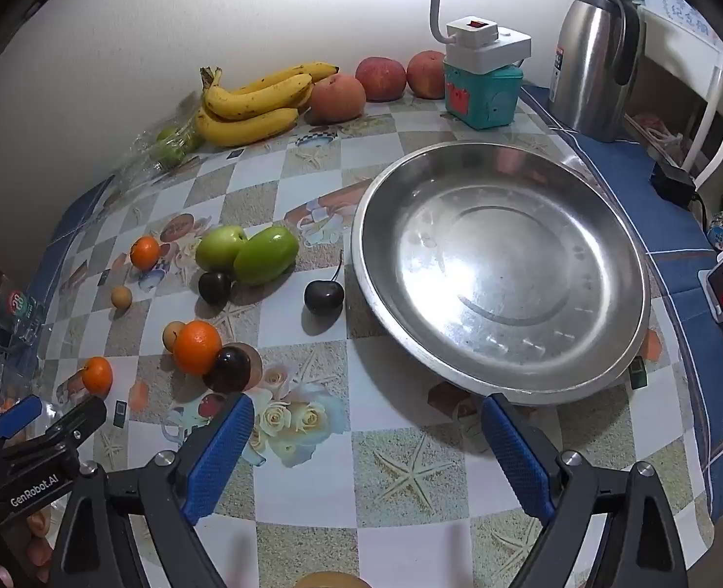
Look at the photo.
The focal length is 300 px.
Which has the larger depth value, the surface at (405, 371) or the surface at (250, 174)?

The surface at (250, 174).

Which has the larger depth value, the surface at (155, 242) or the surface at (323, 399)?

The surface at (155, 242).

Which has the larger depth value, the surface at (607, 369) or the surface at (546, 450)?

The surface at (607, 369).

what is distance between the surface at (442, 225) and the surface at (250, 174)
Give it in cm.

22.8 cm.

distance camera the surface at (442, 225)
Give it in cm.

23.9 cm.

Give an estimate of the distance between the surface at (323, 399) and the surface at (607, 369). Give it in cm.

18.1 cm.

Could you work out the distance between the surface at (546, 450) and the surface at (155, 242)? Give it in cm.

35.8 cm.

